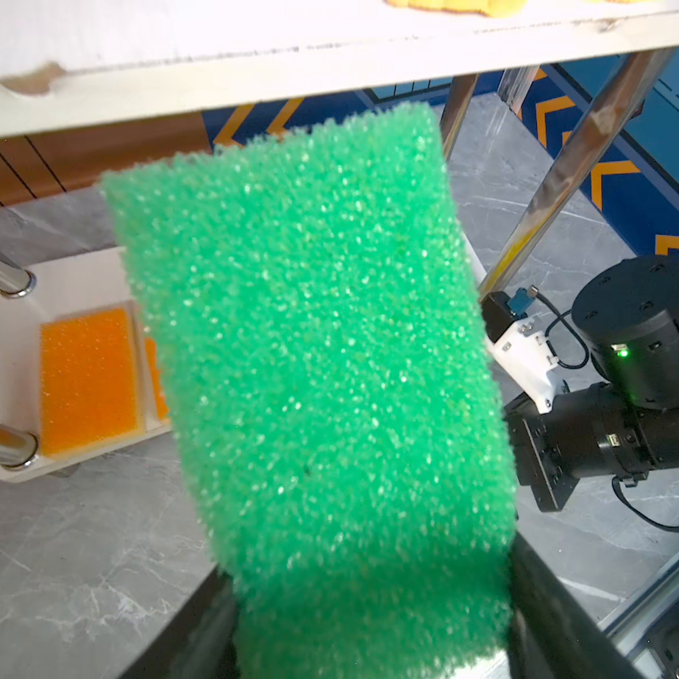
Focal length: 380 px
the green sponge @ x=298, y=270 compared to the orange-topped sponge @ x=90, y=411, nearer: the green sponge
